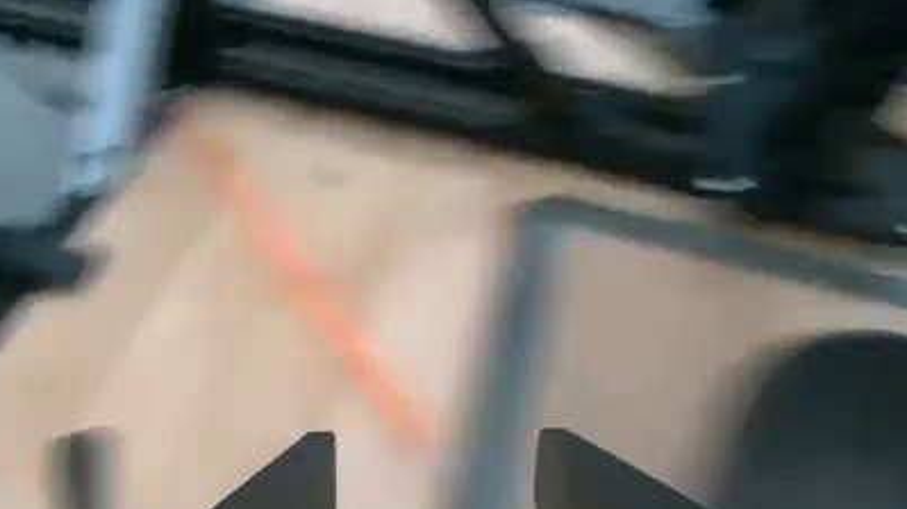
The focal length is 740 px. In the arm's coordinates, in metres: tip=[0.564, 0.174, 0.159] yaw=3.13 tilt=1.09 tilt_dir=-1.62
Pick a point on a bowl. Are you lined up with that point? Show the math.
Bowl: pixel (892, 455)
Where the gripper would land, going straight down: below the picture
Error right in the picture ≈ 0.191 m
Error up in the picture ≈ 0.088 m
Picture right, in the arm's axes = (cos(yaw), sin(yaw)) = (cos(3.13), sin(3.13)) = (-1.000, 0.012)
Picture up, in the arm's axes = (-sin(yaw), cos(yaw)) = (-0.012, -1.000)
Move = error right × picture right + error up × picture up = 0.191 × (-1.000, 0.012) + 0.088 × (-0.012, -1.000) = (-0.192, -0.086) m
New position = tip + move = (0.564, 0.174) + (-0.192, -0.086) = (0.372, 0.088) m
Length of the move = √((-0.192)² + (-0.086)²) = 0.210 m
Lined up (within 0.02 m)? 0.210 ≥ 0.02, so no
